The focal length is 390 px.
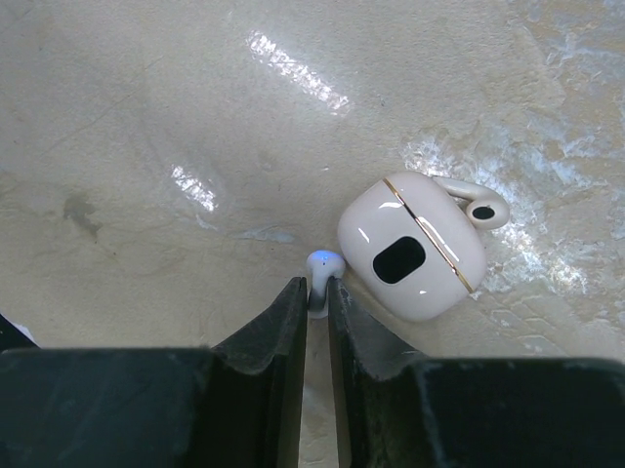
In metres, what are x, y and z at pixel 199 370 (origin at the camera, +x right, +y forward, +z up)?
(-0.011, 0.035, -0.012)

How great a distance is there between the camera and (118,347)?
7.17 inches

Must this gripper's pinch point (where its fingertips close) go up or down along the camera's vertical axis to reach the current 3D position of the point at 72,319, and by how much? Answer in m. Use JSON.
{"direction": "down", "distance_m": 0.021}

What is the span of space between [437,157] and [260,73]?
82 mm

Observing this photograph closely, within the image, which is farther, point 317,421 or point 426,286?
point 317,421

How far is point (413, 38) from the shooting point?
0.151m

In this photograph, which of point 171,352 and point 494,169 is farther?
point 494,169

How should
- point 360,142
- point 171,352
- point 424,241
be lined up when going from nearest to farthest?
1. point 171,352
2. point 424,241
3. point 360,142

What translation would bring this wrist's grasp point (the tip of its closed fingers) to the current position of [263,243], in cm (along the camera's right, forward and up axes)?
(-2.3, 1.8, 1.6)

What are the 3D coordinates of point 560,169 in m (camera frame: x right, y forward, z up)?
(0.093, 0.147, 0.027)

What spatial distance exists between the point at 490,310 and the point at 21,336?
0.223 meters

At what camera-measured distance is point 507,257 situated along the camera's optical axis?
0.500 feet

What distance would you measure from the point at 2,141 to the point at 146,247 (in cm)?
9.0

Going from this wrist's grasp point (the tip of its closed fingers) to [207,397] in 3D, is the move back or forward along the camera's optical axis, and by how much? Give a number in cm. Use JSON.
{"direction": "back", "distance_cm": 11.2}

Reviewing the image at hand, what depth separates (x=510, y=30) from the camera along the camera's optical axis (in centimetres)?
14.6

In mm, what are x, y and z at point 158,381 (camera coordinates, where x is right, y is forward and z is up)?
(-14, 32, -12)

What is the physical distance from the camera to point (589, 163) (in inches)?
5.72

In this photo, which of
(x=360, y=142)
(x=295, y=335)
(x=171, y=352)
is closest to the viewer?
(x=171, y=352)

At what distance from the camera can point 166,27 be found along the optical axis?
0.167m

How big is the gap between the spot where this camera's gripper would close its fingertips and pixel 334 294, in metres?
0.030

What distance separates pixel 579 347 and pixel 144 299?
7.41 inches

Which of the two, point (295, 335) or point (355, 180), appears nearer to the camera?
point (295, 335)

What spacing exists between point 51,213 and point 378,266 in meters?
0.158

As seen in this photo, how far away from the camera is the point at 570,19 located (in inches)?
5.60

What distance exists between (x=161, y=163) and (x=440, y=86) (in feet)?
0.406

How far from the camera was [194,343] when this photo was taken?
17.6 centimetres

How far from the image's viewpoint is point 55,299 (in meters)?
0.186
